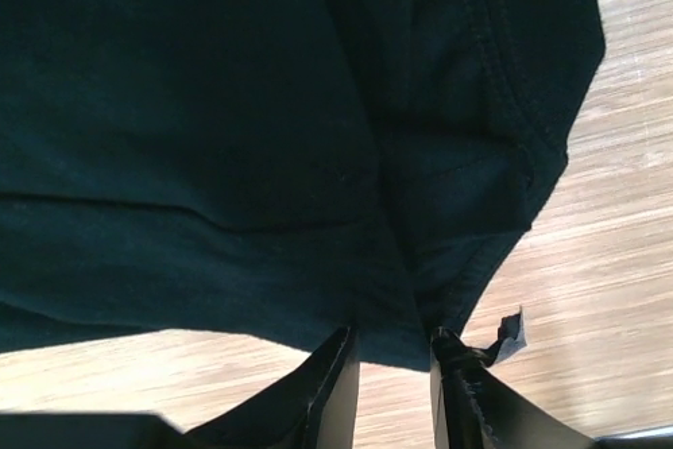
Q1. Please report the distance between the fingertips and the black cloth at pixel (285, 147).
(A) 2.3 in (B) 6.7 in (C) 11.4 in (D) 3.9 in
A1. (A)

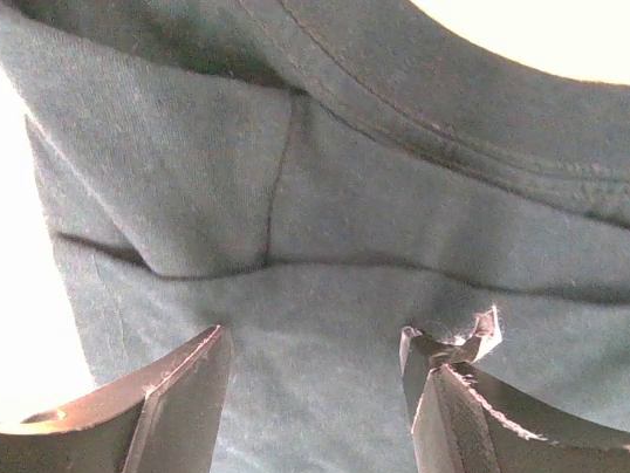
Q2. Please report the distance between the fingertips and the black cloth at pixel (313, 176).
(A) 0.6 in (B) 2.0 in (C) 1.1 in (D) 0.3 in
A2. (B)

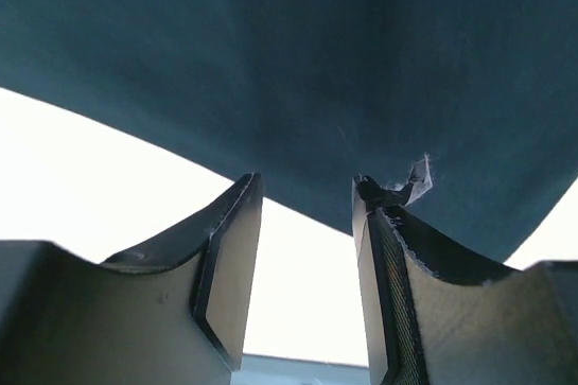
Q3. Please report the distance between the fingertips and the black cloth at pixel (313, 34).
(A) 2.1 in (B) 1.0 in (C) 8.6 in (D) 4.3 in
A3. (A)

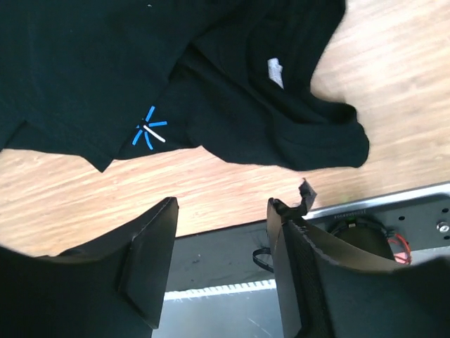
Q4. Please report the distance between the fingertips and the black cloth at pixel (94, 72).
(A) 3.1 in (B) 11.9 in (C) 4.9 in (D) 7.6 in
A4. (D)

